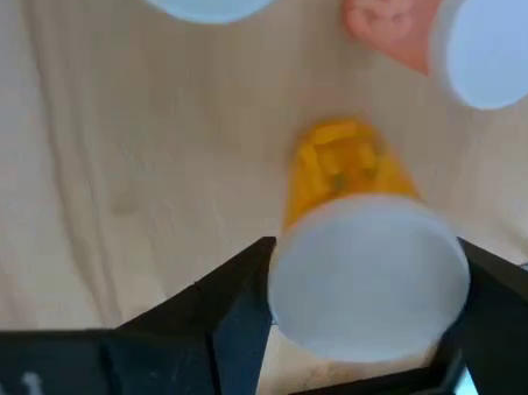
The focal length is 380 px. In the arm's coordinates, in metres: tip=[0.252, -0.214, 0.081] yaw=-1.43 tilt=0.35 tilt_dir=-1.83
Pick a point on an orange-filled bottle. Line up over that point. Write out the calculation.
Orange-filled bottle: pixel (344, 180)
Where the gripper would land: (355, 251)
Gap right in the picture ≈ -0.002 m
Gap up in the picture ≈ 0.021 m
Picture right, in the arm's axes = (cos(yaw), sin(yaw)) = (cos(-1.43), sin(-1.43)) = (0.140, -0.990)
Picture up, in the arm's axes = (-sin(yaw), cos(yaw)) = (0.990, 0.140)
Move = gap right × picture right + gap up × picture up = -0.002 × (0.140, -0.990) + 0.021 × (0.990, 0.140) = (0.021, 0.005) m
New position = tip + move = (0.252, -0.214) + (0.021, 0.005) = (0.273, -0.209) m
Length of the move = √(0.021² + 0.005²) = 0.022 m
Lined up to begin with (within 0.02 m)? 0.022 ≥ 0.02, so no
